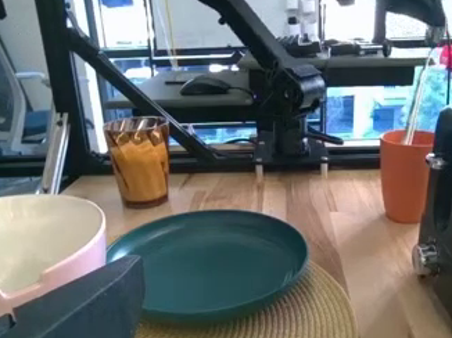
Which edge of the red cup, left or right as the camera sees it, should a person grab to hold it at the end farthest from the gripper? Answer in JSON. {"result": "right"}
Suppose the red cup is slid to the right in the camera's view while the gripper stays still. Relative to the gripper, is the red cup moving away from it or toward it? Answer in JSON. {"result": "away from it"}
